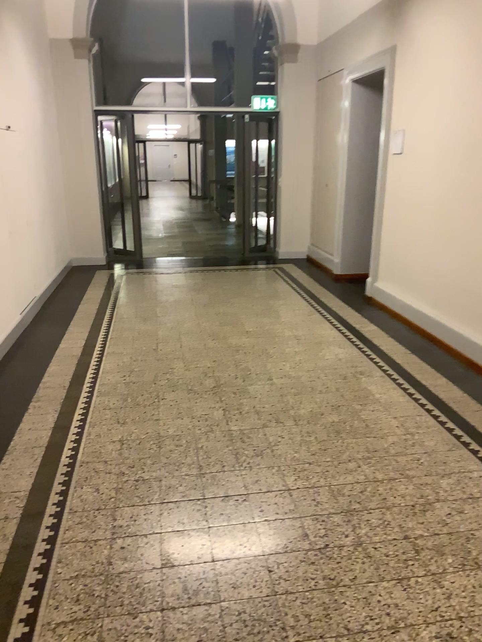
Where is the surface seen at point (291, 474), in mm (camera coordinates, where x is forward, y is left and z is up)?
(2635, -254, -793)

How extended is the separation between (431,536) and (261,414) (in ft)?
4.24

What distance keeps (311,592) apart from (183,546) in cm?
53

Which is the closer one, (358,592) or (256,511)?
(358,592)

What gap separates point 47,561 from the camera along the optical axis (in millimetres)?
2061

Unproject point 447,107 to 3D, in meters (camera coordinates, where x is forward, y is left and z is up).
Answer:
(4.14, -1.61, 1.61)

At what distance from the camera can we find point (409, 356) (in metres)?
4.17

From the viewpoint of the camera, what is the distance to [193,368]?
393 cm

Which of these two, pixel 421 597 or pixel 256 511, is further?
pixel 256 511

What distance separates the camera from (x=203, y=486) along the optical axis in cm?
253

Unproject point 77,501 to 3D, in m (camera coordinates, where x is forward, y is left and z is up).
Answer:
(2.42, 0.74, -0.85)

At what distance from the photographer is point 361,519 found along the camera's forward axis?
7.53 ft

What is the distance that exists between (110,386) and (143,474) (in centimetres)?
113

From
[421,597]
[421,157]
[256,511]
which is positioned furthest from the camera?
[421,157]

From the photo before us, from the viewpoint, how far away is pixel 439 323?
14.3 feet

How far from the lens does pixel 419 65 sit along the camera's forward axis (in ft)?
14.5

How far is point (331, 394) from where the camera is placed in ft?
11.6

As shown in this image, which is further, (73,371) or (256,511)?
(73,371)

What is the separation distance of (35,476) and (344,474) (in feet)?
4.95

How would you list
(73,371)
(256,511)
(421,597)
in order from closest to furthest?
(421,597), (256,511), (73,371)

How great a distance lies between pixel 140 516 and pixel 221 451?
64 centimetres

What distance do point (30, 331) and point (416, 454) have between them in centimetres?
340

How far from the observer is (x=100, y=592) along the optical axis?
6.27 feet
